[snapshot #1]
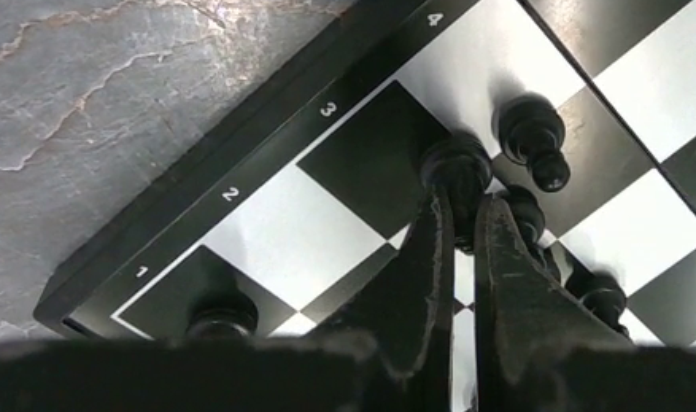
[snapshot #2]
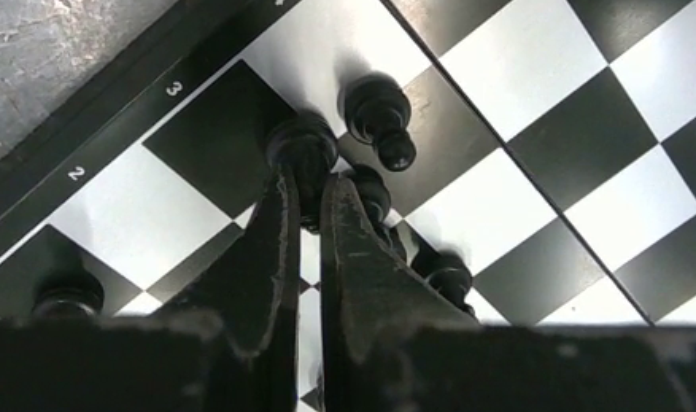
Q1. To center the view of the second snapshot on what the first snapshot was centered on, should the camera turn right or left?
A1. left

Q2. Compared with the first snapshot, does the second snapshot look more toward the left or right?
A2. right

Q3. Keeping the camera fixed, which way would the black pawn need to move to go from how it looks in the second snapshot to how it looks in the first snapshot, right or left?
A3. right

